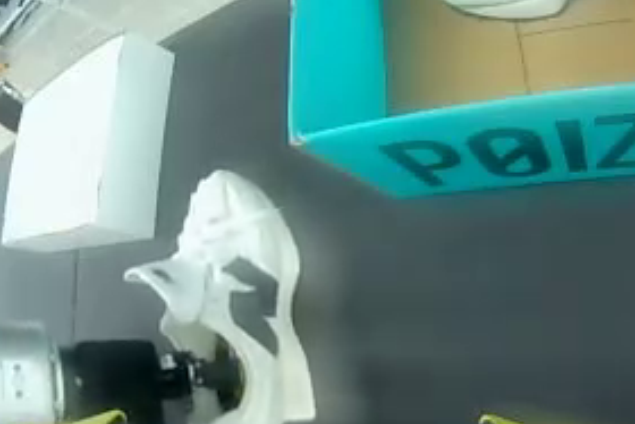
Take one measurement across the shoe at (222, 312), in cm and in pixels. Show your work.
True size ≈ 14.0 cm
Edges: (166, 337), (295, 281)
Size in the image = sqrt((295 - 166)^2 + (337 - 281)^2) = 141 px
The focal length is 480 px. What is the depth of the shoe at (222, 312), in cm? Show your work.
Distance from the camera = focal length * true size / size in the image = 480 * 14.0 / 141 = 47.7 cm
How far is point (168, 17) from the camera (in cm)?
215.5
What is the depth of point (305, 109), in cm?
33.4
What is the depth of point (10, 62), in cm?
376.4
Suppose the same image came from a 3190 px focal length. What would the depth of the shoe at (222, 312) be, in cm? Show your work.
Distance from the camera = focal length * true size / size in the image = 3190 * 14.0 / 141 = 316.7 cm
